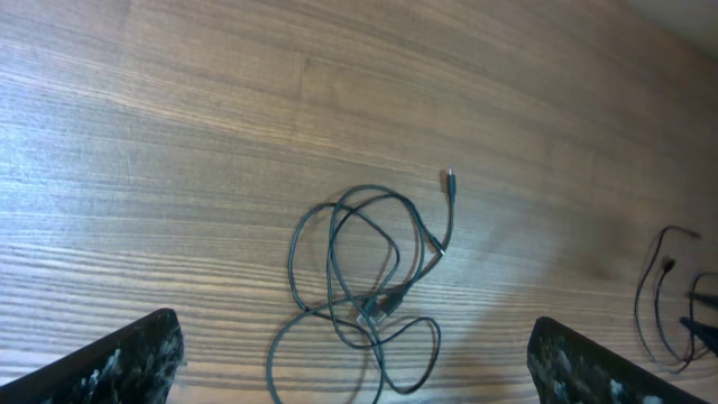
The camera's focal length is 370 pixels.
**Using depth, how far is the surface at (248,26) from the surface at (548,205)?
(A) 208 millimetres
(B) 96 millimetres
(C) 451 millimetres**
C

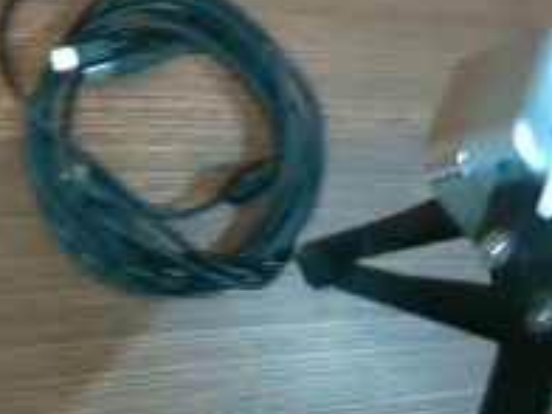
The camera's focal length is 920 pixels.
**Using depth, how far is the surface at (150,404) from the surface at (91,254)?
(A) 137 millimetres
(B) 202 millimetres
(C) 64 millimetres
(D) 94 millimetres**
C

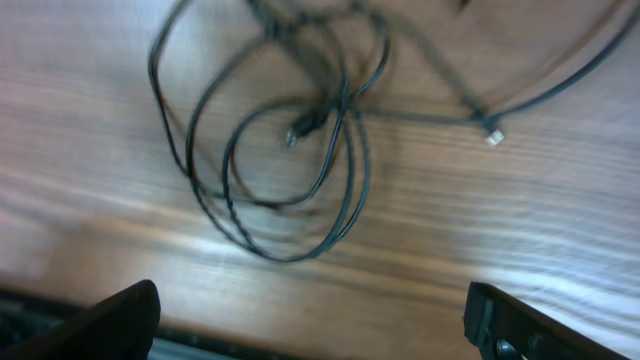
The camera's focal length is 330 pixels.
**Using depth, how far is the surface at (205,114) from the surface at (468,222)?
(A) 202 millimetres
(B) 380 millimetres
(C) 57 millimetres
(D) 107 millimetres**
A

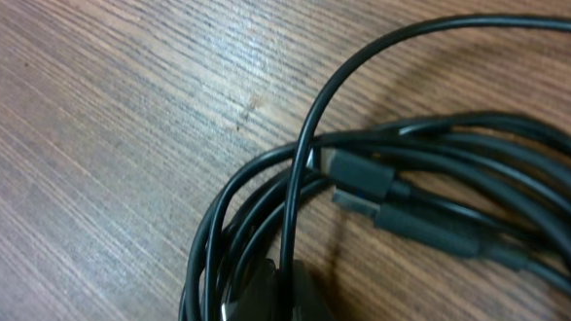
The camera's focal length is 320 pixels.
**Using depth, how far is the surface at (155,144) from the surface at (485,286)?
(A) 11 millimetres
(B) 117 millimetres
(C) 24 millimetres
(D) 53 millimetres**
B

